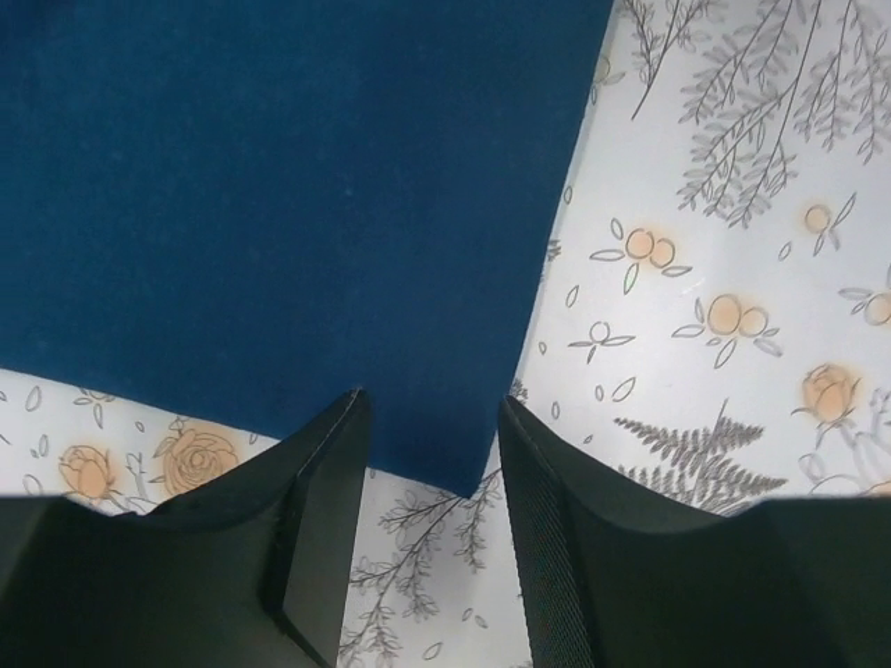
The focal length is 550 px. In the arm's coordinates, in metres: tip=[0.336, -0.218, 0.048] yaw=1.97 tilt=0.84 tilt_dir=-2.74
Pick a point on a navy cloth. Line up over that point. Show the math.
Navy cloth: pixel (273, 205)
Spot straight below the gripper: (430, 392)
Offset right in the image: about -0.048 m
Offset up in the image: about 0.058 m
Image right, in the arm's axes = (cos(yaw), sin(yaw)) = (cos(1.97), sin(1.97)) = (-0.389, 0.921)
Image up, in the arm's axes = (-sin(yaw), cos(yaw)) = (-0.921, -0.389)
Move = offset right * image right + offset up * image up = -0.048 * (-0.389, 0.921) + 0.058 * (-0.921, -0.389) = (-0.035, -0.067) m
New position = tip + move = (0.336, -0.218) + (-0.035, -0.067) = (0.301, -0.285) m
Distance to move = sqrt((-0.035)^2 + (-0.067)^2) = 0.076 m
Lined up already (within 0.02 m)? 0.076 >= 0.02, so no
